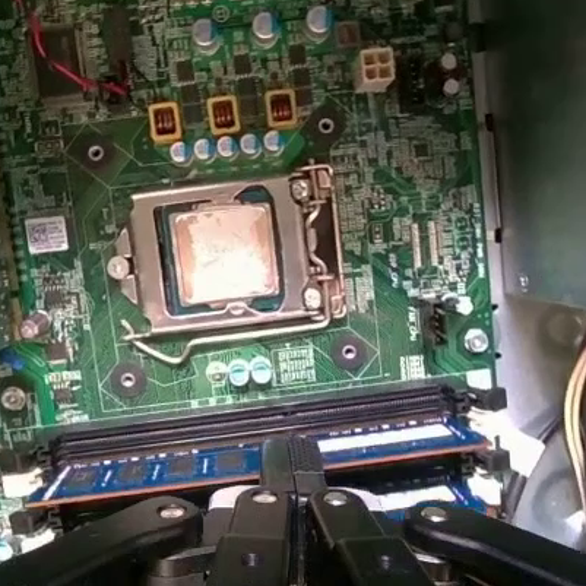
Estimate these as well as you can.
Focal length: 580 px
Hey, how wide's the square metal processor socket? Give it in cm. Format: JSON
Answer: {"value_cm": 3.2}
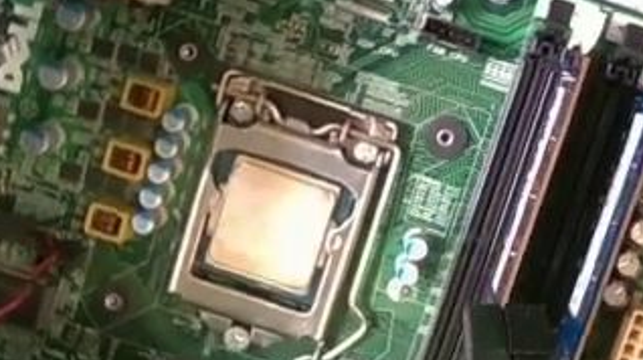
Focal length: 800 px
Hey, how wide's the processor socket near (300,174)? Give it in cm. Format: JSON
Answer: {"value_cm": 5.2}
